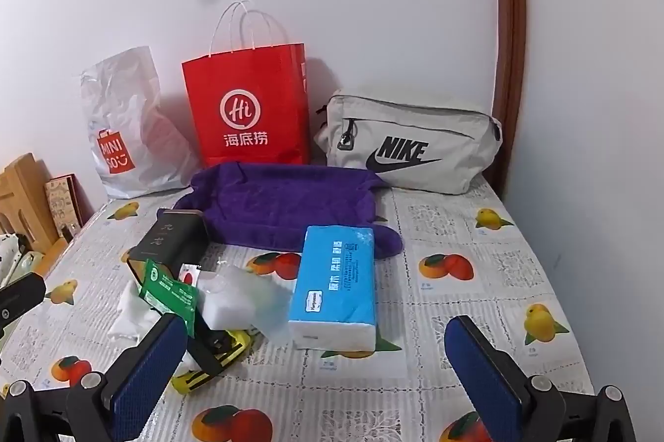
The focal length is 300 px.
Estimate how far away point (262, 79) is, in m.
0.517
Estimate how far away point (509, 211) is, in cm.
68.3
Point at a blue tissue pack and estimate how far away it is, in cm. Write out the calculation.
Location: (333, 304)
Edge pixels: (295, 288), (374, 288)
Apparent span = 374 − 295 = 79 px
Physical span ≈ 8.5 cm
Depth = focal length × physical span / apparent span = 300 × 8.5 / 79 = 32.3 cm
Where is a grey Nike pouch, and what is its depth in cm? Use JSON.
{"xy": [421, 142], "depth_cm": 53.1}
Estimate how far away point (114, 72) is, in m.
0.425
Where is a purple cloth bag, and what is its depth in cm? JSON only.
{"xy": [264, 206], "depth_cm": 54.5}
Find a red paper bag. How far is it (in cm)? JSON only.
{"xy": [248, 97], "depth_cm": 54.0}
